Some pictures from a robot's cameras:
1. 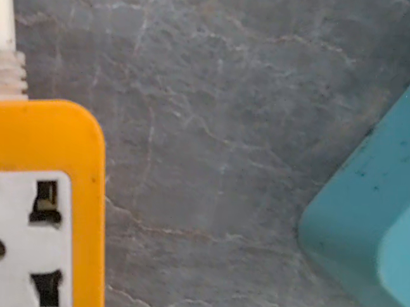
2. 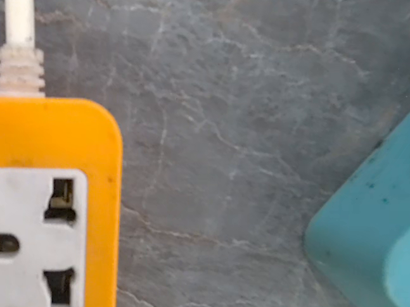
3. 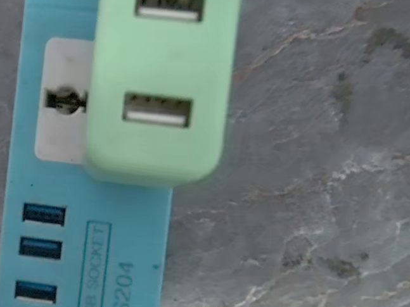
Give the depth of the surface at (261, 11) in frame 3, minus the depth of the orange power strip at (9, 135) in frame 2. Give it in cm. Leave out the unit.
9

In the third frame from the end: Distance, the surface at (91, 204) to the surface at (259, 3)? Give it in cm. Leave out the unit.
7

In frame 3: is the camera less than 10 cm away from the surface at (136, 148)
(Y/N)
Y

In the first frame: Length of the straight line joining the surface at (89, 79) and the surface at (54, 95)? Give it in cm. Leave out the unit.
1

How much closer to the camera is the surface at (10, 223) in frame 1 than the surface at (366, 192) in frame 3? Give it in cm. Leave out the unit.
9

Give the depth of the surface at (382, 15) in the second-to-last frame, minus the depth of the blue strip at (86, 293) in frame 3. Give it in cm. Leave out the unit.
3

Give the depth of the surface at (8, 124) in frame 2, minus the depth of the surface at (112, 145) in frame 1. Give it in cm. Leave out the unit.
-4

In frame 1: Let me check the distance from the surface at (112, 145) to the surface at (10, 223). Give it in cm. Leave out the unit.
4

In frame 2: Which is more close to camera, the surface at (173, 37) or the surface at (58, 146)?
surface at (58, 146)

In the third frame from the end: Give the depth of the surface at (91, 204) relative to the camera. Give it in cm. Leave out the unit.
9

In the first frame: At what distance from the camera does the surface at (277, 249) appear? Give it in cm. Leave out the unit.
14

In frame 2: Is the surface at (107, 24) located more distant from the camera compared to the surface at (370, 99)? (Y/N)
N

